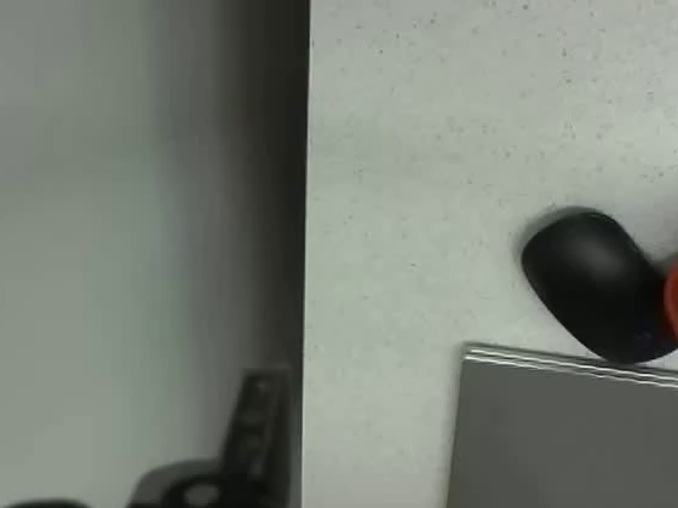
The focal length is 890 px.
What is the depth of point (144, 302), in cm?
55.2
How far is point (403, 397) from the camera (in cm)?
59.5
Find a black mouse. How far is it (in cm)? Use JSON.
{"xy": [595, 282], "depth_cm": 48.8}
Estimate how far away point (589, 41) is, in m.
0.437
